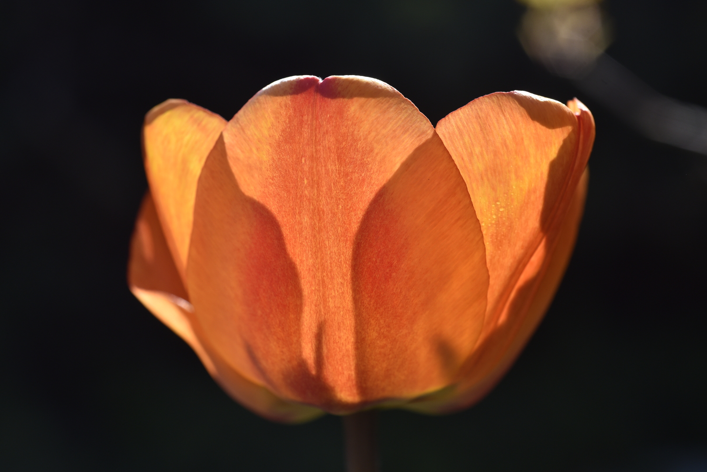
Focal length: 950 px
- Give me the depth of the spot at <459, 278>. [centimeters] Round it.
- 14 cm or so.
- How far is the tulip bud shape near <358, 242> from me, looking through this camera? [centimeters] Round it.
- About 14 cm from the camera.
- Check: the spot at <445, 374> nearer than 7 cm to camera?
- no
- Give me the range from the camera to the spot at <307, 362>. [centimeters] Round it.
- About 15 cm from the camera.
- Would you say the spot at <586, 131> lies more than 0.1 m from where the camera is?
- yes
